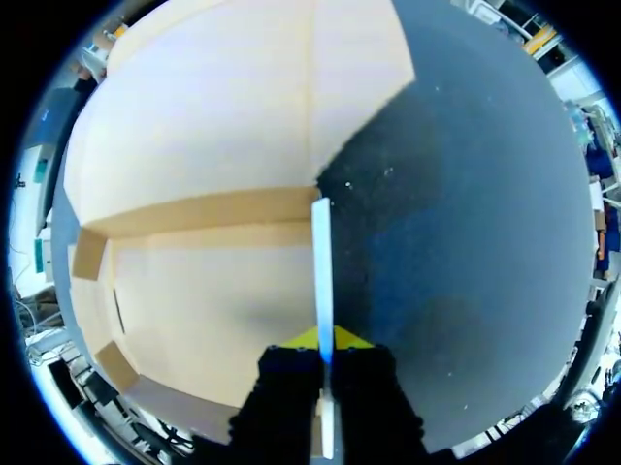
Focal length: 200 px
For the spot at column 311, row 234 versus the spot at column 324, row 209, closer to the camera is the spot at column 324, row 209.
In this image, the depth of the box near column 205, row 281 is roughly 10.6cm.
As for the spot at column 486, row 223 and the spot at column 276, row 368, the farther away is the spot at column 486, row 223.
